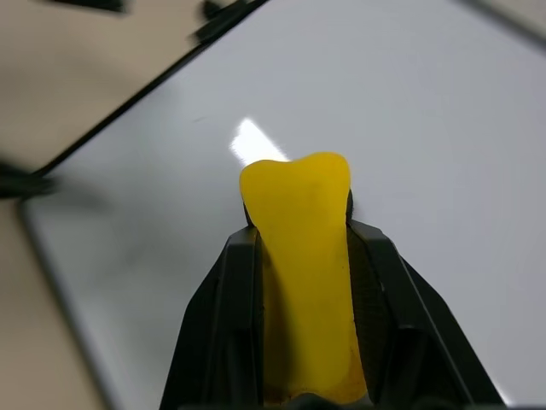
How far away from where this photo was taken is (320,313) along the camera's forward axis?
8.7cm

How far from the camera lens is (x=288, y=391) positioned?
0.275 ft

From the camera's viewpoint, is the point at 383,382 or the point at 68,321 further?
the point at 68,321

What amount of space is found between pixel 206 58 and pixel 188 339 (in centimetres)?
12.5

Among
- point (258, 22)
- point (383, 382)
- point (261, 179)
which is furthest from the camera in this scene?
point (258, 22)

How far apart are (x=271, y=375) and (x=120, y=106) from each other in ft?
0.407

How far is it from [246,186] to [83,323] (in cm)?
7.9

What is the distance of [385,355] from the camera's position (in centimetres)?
6.5

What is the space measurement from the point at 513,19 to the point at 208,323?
15.7 cm

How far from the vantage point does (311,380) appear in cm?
8.4

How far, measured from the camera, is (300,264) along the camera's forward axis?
0.300 ft

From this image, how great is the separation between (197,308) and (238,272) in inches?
0.45

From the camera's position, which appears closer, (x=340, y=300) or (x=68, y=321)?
(x=340, y=300)

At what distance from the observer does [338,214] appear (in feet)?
0.315

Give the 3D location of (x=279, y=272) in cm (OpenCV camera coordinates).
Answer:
(0.3, 1.8, 9.2)

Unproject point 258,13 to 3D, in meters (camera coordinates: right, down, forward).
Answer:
(-0.005, -0.087, 0.152)

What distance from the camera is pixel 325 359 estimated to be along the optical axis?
8.5cm

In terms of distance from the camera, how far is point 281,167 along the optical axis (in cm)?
10.3

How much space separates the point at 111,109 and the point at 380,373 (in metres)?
0.142

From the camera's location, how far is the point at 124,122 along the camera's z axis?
0.144 metres

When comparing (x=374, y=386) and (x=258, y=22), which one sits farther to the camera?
(x=258, y=22)

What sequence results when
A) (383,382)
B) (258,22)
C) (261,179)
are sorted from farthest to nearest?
1. (258,22)
2. (261,179)
3. (383,382)

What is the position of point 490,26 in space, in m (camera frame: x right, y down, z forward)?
(0.087, -0.070, 0.130)
